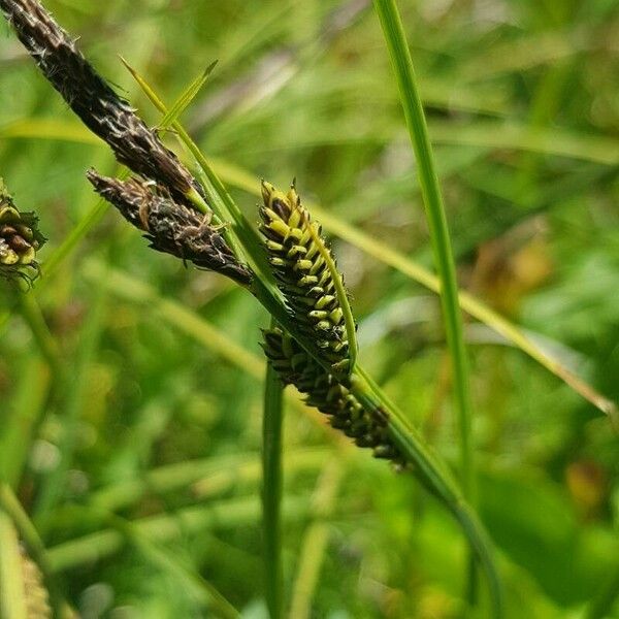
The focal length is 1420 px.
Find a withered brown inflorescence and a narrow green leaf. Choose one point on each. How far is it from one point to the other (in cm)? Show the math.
Withered brown inflorescence: at (171, 224), depth ≈ 11.4 cm
Narrow green leaf: at (185, 97), depth ≈ 13.1 cm
Offset in the image plane ≈ 1.3 cm
Depth offset = 13.1 - 11.4 = 1.7 cm
Distance = √(offset in the image plane² + depth offset²) = √(1.3² + 1.7²) = 2.1 cm
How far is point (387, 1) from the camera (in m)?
0.123
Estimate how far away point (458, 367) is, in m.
0.144
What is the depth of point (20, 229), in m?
0.116
